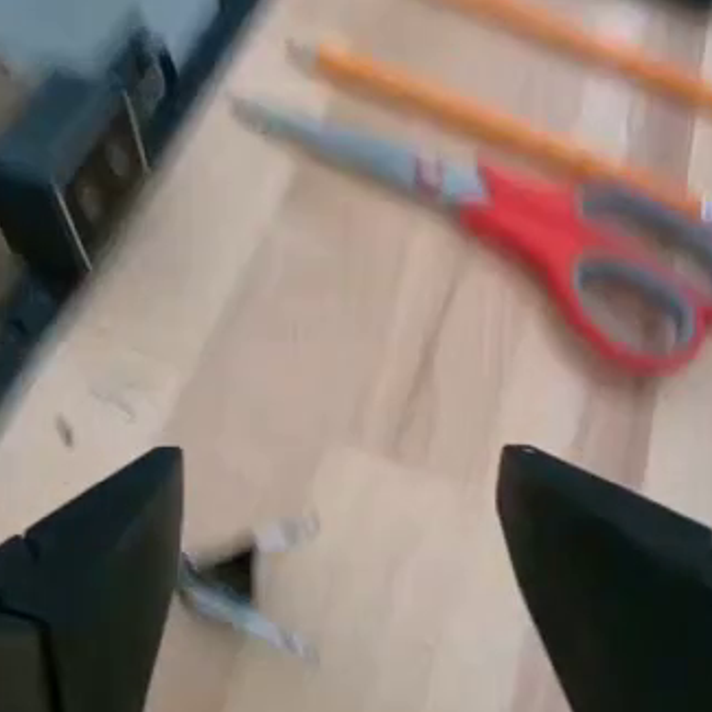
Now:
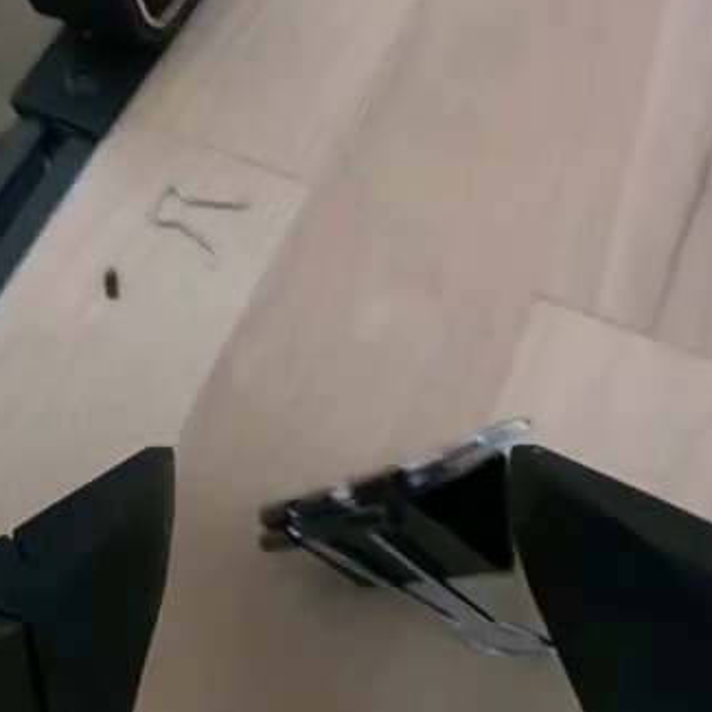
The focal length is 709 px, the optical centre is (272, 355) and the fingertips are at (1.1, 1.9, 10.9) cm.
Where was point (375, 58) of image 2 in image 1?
[232, 284]
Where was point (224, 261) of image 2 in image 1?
[138, 422]
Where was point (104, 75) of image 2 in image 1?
[53, 290]
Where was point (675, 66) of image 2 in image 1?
[412, 291]
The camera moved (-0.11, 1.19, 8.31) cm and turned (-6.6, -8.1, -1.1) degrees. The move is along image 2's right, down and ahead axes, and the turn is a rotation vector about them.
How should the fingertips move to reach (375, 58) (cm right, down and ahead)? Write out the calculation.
Match in image 1: (232, 284)
Lens distortion: small
With the camera's turn undone = (232, 284) rotated by (6.6, 8.1, 1.1) degrees = (335, 200)
Disparity in y = 200 - 58 = 142 px
Pixels from centre = 200 - 355 = -155 px
Depth = (focal length * move down - pixels from centre * move ahead) / disparity = (709 * 1.19 - (-155) * 8.31) / 142 = (843.71 - (-1288.05)) / 142 = 2131.76 / 142 = 15.0 cm
Right of the camera = (x - centre x) * depth / focal length = (375 - 272) * 15.0 / 709 = 2.2 cm
Down from the camera = (y - centre y) * depth / focal length = (58 - 355) * 15.0 / 709 = -6.3 cm
Offset = (right, down, depth) - fingertips = (2.2, -6.3, 15.0) - (1.1, 1.9, 10.9) = (1.1, -8.2, 4.1) cm
Is that point where the fingertips would close? no
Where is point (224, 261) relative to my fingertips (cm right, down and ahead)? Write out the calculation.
Match in image 1: (138, 422)
Lens distortion: small
With the camera's turn undone = (138, 422) rotated by (6.6, 8.1, 1.1) degrees = (240, 338)
Disparity in y = 338 - 261 = 77 px
Pixels from centre = 338 - 355 = -17 px
Depth = (focal length * move down - pixels from centre * move ahead) / disparity = (709 * 1.19 - (-17) * 8.31) / 77 = (843.71 - (-141.27)) / 77 = 984.98 / 77 = 12.8 cm
Right of the camera = (x - centre x) * depth / focal length = (224 - 272) * 12.8 / 709 = -0.9 cm
Down from the camera = (y - centre y) * depth / focal length = (261 - 355) * 12.8 / 709 = -1.7 cm
Offset = (right, down, depth) - fingertips = (-0.9, -1.7, 12.8) - (1.1, 1.9, 10.9) = (-2.0, -3.6, 1.9) cm
Is that point where the fingertips would close? no
